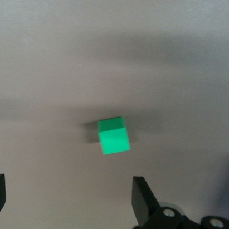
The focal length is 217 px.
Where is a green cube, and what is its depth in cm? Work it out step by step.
Location: (114, 135)
Edges: (110, 118), (116, 152)
Size in the image = √((116 - 110)² + (152 - 118)²) = 35 px
Actual size ≈ 4.5 cm
Depth = focal length · actual size / size in the image = 217 · 4.5 / 35 = 27.9 cm
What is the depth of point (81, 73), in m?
0.275
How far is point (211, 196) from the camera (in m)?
0.344
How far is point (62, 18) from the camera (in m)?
0.250
